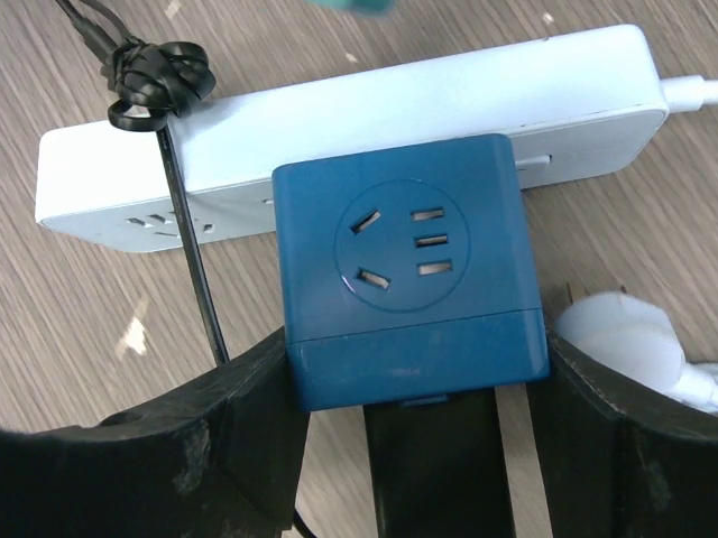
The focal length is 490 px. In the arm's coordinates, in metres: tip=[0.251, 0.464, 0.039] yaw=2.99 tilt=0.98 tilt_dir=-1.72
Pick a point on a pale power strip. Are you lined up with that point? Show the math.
Pale power strip: pixel (561, 92)
Where the gripper would land if lowered vertically: (421, 333)
Offset right in the picture ≈ 0.037 m
Offset up in the picture ≈ 0.062 m
Picture right, in the arm's axes = (cos(yaw), sin(yaw)) = (cos(2.99), sin(2.99)) = (-0.989, 0.151)
Picture up, in the arm's axes = (-sin(yaw), cos(yaw)) = (-0.151, -0.989)
Move = offset right · picture right + offset up · picture up = 0.037 · (-0.989, 0.151) + 0.062 · (-0.151, -0.989) = (-0.046, -0.056) m
New position = tip + move = (0.251, 0.464) + (-0.046, -0.056) = (0.205, 0.408) m
Length of the move = √((-0.046)² + (-0.056)²) = 0.072 m
Lined up (within 0.02 m)? 0.072 ≥ 0.02, so no
